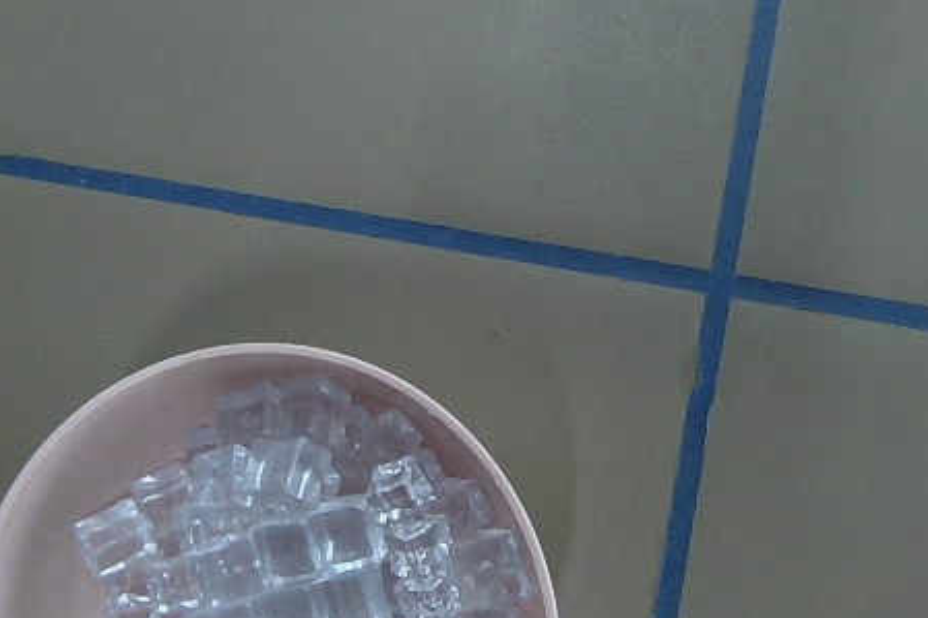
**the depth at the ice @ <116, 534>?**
14.5 inches

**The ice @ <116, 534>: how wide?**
1.0 inches

